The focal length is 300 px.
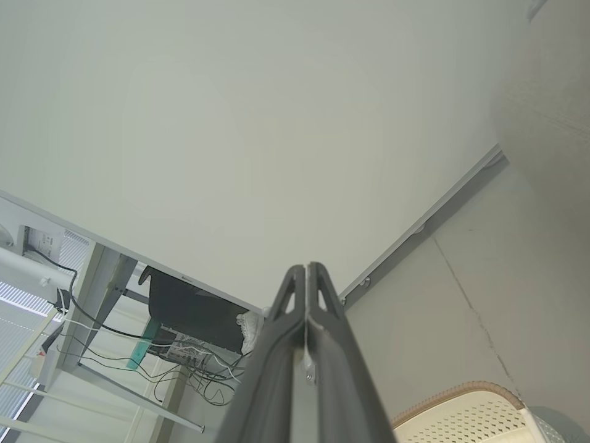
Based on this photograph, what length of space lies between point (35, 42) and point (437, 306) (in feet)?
3.278

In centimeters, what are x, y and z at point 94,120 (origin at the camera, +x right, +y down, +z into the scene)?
(-43.0, -21.6, 67.1)

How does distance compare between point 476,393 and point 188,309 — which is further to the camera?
point 188,309

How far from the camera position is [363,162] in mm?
717

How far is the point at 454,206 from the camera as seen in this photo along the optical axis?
826 millimetres

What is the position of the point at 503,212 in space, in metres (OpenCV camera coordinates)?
(0.477, -0.021, 0.675)

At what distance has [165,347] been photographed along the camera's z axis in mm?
1548

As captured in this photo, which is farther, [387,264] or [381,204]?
[387,264]

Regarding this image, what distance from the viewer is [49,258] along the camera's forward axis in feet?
3.899

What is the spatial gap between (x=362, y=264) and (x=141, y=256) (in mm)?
632

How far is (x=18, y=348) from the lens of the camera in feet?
7.416

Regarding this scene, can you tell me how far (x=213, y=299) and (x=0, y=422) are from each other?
187.0cm

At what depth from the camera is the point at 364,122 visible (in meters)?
0.672

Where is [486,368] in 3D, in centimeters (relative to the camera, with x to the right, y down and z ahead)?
(35.4, 27.2, 52.4)

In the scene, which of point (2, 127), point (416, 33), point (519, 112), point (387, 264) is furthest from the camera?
point (387, 264)

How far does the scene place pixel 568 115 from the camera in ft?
0.829

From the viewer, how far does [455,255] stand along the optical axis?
28.78 inches

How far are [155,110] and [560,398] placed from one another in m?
0.888

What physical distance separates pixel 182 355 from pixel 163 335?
0.167m

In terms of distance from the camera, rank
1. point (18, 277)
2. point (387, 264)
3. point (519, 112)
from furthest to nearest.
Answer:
1. point (18, 277)
2. point (387, 264)
3. point (519, 112)

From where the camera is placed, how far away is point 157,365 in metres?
2.265

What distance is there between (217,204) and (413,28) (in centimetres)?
56.1

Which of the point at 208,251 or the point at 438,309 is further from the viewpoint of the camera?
the point at 208,251
